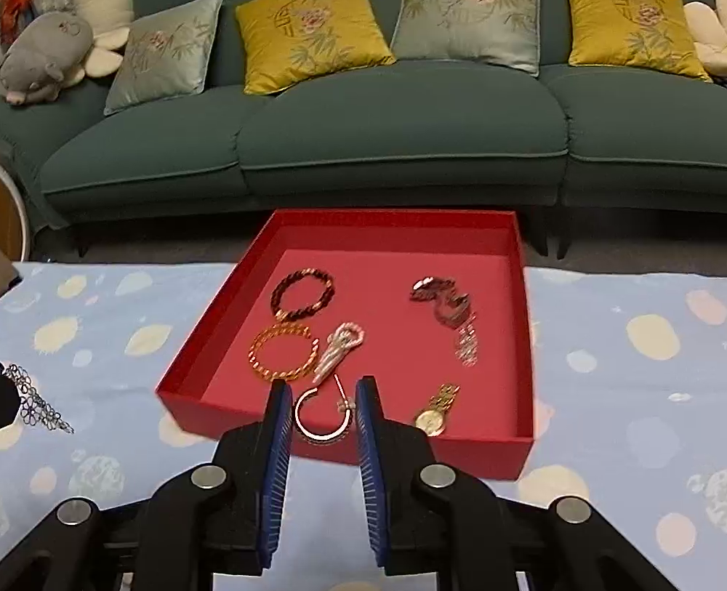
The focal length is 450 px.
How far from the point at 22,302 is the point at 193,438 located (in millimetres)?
377

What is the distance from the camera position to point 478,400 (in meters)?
0.303

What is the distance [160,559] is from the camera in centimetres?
5.4

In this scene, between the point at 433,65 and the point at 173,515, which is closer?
the point at 173,515

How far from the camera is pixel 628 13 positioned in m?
0.887

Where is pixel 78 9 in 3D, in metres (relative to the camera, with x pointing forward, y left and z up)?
(1.284, 1.154, 1.184)

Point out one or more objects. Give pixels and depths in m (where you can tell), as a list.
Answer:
- chain (42,410)
- tray (379,218): 0.429 m
- gold hoop earring (318,422)

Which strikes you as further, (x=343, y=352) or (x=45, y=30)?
(x=45, y=30)

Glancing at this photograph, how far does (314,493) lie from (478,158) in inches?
28.87

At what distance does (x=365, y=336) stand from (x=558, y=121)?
0.696 metres

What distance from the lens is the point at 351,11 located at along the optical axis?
1096mm

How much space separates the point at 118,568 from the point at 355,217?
394mm

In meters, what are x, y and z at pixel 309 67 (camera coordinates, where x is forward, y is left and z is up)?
(1.091, 0.137, 0.612)

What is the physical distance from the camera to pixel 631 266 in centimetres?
96.4

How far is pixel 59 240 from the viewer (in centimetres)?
141.9

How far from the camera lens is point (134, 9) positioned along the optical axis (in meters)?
1.359

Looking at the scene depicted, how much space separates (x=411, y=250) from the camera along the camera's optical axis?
44.2 cm
